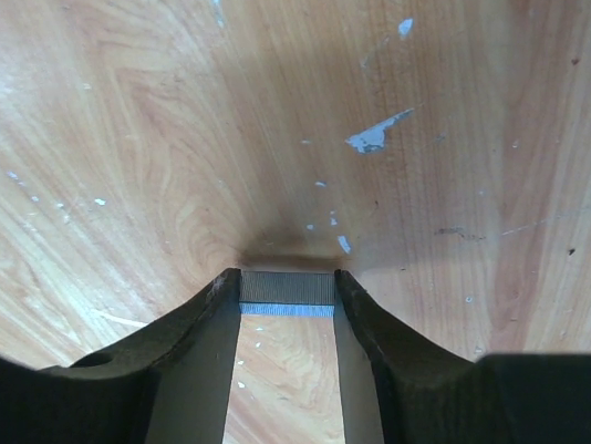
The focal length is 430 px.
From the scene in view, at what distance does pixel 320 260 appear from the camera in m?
0.147

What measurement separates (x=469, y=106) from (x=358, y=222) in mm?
47

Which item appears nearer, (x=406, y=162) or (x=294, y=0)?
(x=294, y=0)

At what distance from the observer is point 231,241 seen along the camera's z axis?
0.145m

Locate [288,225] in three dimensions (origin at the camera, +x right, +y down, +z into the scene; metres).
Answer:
(-0.002, 0.001, 0.136)

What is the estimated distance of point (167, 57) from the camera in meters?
0.099

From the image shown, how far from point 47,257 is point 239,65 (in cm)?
11.2

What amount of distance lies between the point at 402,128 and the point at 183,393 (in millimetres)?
77

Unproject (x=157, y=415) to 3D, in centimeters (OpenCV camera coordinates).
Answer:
(-2.0, 2.9, 6.4)

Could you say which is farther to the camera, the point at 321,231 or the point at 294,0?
the point at 321,231

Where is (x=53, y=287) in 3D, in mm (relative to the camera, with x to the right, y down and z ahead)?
(-98, 27, 176)

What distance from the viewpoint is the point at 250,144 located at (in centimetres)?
11.5

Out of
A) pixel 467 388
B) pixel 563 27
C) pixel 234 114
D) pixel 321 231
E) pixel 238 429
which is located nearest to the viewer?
pixel 467 388

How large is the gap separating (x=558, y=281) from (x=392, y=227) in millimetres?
64

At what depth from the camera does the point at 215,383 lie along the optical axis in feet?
0.339

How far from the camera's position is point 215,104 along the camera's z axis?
4.22 inches

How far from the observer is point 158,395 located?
0.210ft

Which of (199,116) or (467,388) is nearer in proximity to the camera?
(467,388)

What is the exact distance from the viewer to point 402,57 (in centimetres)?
9.4

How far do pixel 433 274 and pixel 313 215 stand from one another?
0.160 ft

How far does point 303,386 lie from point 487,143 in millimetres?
163

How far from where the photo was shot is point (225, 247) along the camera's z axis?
0.482ft

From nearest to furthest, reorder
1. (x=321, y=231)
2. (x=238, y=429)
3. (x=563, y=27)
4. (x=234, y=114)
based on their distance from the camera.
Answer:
(x=563, y=27), (x=234, y=114), (x=321, y=231), (x=238, y=429)
